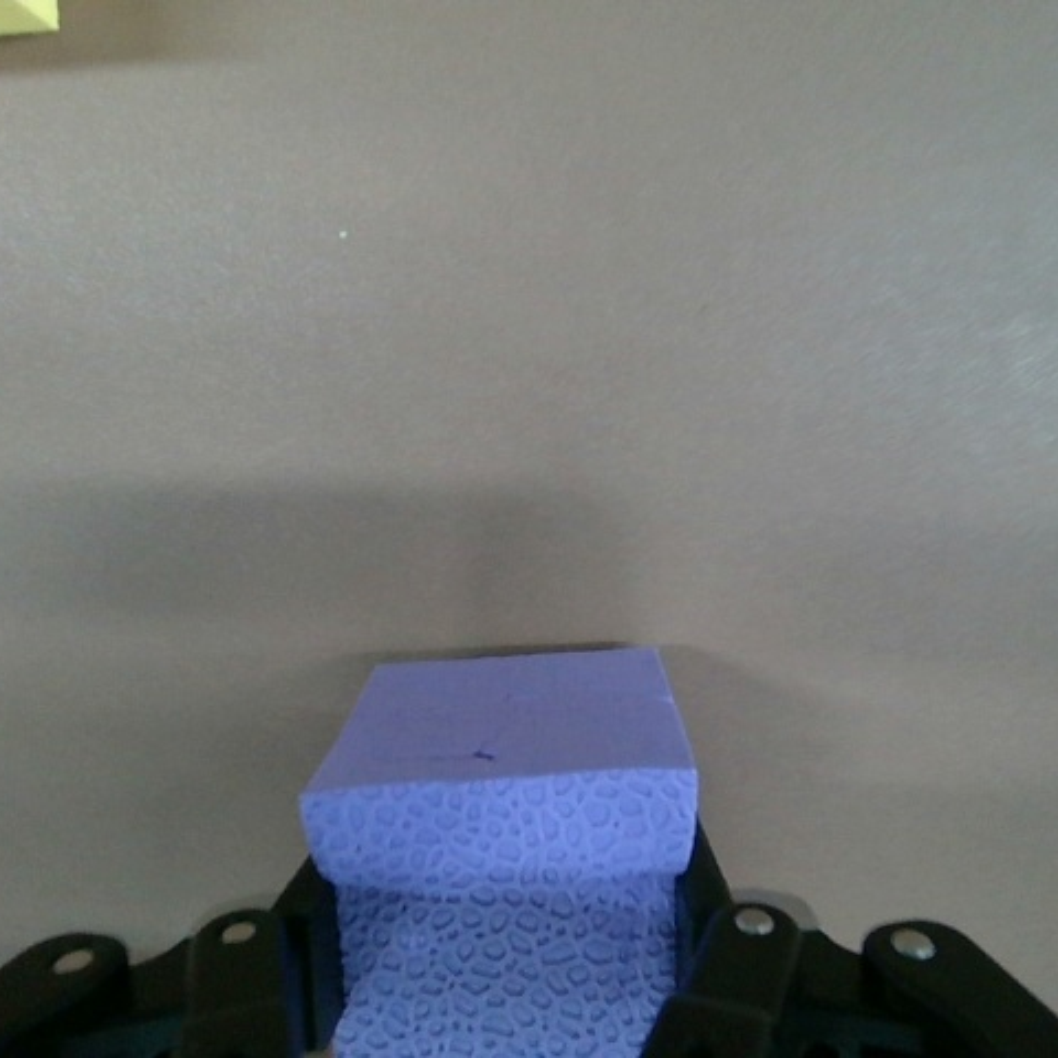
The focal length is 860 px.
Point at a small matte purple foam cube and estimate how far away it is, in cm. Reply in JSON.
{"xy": [536, 770], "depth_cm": 12.8}
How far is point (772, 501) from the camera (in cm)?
18.9
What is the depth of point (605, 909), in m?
0.127
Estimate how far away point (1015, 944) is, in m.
0.195
